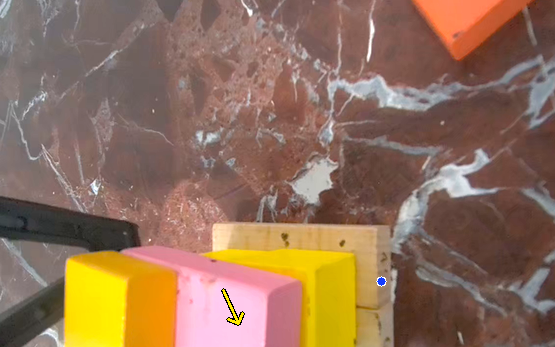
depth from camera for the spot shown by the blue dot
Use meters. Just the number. 0.104
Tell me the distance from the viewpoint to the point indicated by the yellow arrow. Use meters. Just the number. 0.075
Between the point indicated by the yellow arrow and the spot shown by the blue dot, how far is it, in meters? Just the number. 0.053
